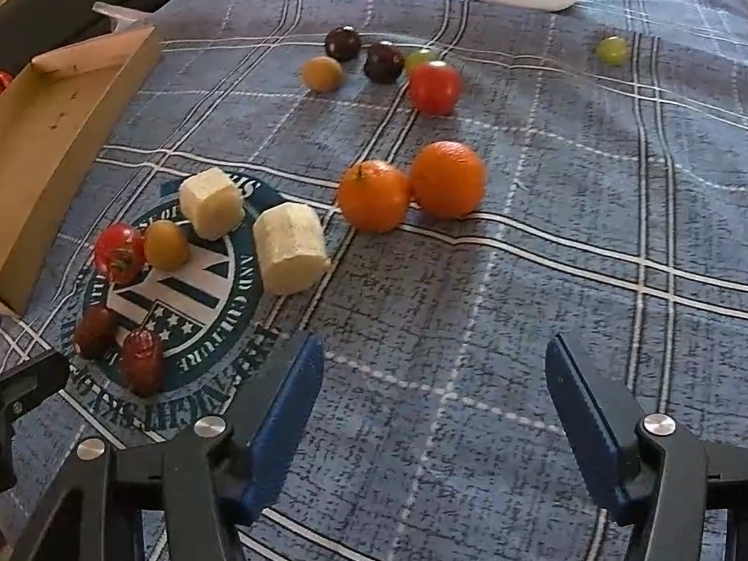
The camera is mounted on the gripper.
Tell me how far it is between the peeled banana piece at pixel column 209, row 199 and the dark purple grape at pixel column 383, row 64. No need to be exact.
A straight line from the peeled banana piece at pixel column 209, row 199 to the dark purple grape at pixel column 383, row 64 would be 145 mm long.
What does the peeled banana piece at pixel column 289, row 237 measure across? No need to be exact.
The peeled banana piece at pixel column 289, row 237 is roughly 30 mm across.
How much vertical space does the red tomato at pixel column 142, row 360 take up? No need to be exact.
The red tomato at pixel column 142, row 360 stands 16 mm high.
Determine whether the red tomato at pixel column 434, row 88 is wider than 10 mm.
yes
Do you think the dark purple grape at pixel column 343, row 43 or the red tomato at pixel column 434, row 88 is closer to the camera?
Between the red tomato at pixel column 434, row 88 and the dark purple grape at pixel column 343, row 43, the nearer to the camera turns out to be the red tomato.
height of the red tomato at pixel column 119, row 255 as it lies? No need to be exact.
The red tomato at pixel column 119, row 255 rises 26 mm from the tabletop.
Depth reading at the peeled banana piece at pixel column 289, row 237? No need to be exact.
From the viewpoint of this photo, the peeled banana piece at pixel column 289, row 237 is 179 mm away.
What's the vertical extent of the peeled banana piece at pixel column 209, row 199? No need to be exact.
The peeled banana piece at pixel column 209, row 199 rises 26 mm from the tabletop.
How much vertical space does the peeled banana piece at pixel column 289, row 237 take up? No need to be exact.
As it sits, the peeled banana piece at pixel column 289, row 237 is 27 mm tall.
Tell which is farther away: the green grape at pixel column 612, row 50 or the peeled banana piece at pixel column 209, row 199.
Of the green grape at pixel column 612, row 50 and the peeled banana piece at pixel column 209, row 199, the one with the larger depth is the green grape.
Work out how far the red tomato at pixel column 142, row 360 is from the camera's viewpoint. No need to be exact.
The scene depth at the red tomato at pixel column 142, row 360 is 156 mm.
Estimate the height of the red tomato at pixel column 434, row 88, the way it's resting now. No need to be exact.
As it sits, the red tomato at pixel column 434, row 88 is 25 mm tall.
